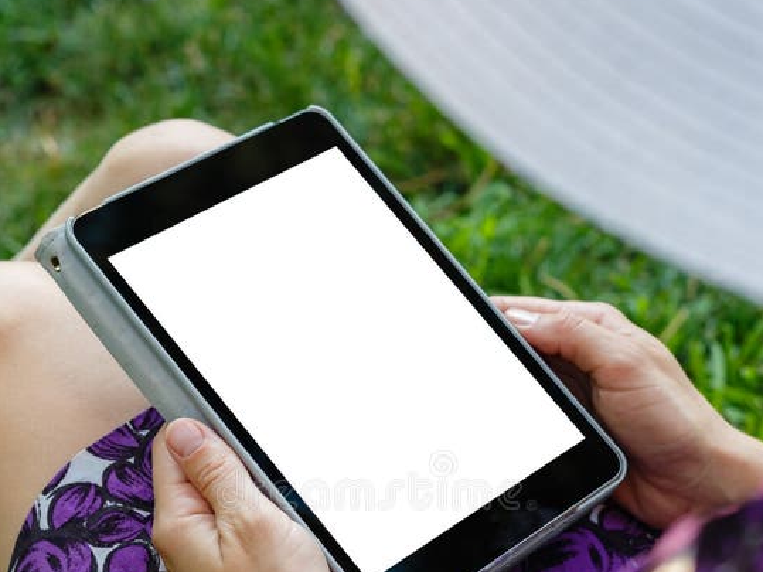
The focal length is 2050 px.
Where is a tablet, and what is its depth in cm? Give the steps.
Position in the image: (341, 363)
Edges: (142, 184), (532, 545)
Size in the image = √((532 − 142)² + (545 − 184)²) = 531 px
Actual size ≈ 19.7 cm
Depth = focal length × actual size / size in the image = 2050 × 19.7 / 531 = 76.1 cm
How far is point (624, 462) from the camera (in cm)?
76.8
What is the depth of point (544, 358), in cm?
80.2
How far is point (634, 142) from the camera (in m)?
0.454
